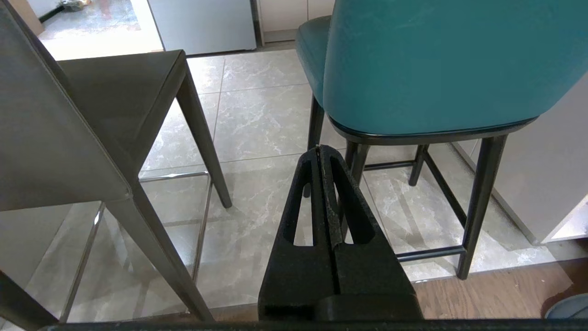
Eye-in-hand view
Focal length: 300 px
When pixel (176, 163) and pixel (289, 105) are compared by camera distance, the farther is pixel (289, 105).
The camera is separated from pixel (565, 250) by 0.9 m.
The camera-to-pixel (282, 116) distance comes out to 1.4 m.
